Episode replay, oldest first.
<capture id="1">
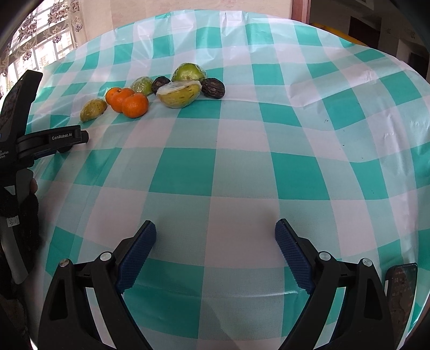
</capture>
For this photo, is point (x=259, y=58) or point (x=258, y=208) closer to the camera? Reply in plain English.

Between point (x=259, y=58) and point (x=258, y=208), the one more in the foreground is point (x=258, y=208).

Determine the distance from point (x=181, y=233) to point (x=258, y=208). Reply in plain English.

Point (x=181, y=233) and point (x=258, y=208) sit about 2.5in from each other.

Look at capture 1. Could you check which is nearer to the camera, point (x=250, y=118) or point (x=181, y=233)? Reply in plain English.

Looking at point (x=250, y=118) and point (x=181, y=233), the camera sits closer to point (x=181, y=233).

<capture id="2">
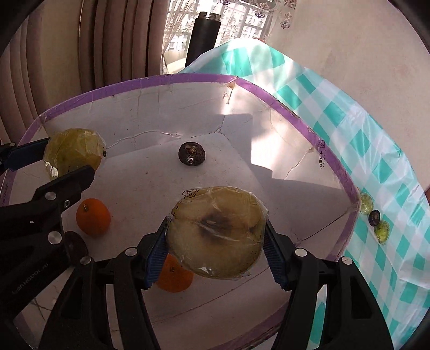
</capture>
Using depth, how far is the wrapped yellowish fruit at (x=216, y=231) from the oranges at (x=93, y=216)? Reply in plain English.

Taking depth into account, the wrapped yellowish fruit at (x=216, y=231) and the oranges at (x=93, y=216) are 5.7in apart.

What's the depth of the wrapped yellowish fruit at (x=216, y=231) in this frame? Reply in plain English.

From the viewpoint of this photo, the wrapped yellowish fruit at (x=216, y=231) is 3.7in away.

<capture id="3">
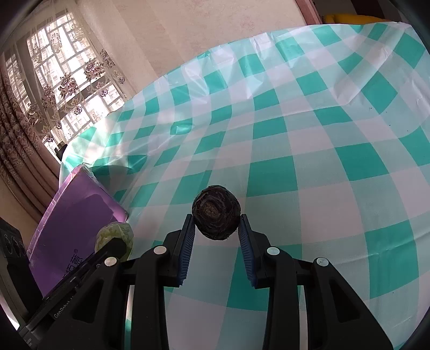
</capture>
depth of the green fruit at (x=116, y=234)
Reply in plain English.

The green fruit at (x=116, y=234) appears at a camera distance of 5.6in.

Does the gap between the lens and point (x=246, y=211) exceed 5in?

yes

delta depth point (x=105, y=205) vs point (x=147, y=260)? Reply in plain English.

The difference in camera distance, point (x=105, y=205) minus point (x=147, y=260), is 6.0in.

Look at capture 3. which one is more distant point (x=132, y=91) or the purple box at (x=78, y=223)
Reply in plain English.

Comparing point (x=132, y=91) with the purple box at (x=78, y=223), the object at greater depth is point (x=132, y=91).

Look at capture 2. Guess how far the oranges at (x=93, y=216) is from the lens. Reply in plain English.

The distance from the camera to the oranges at (x=93, y=216) comes out to 5.6in.

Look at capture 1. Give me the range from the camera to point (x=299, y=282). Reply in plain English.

The camera is separated from point (x=299, y=282) by 2.6in.

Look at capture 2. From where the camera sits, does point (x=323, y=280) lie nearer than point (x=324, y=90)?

yes

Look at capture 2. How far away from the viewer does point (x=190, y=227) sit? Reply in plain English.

In camera coordinates, point (x=190, y=227) has a depth of 3.9in.

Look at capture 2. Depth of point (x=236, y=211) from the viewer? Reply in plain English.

From where the picture was taken, point (x=236, y=211) is about 3.9in away.

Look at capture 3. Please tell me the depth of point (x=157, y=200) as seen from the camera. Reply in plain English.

From the lens, point (x=157, y=200) is about 10.0in away.

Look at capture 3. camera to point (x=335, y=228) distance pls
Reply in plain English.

Looking through the camera, point (x=335, y=228) is about 4.3in away.

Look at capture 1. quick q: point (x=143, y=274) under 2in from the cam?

no

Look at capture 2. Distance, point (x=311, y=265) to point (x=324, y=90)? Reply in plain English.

From point (x=311, y=265) to point (x=324, y=90) it is 19.2in.

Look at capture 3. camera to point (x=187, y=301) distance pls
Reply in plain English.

Measured from the camera, point (x=187, y=301) is 4.6in away.

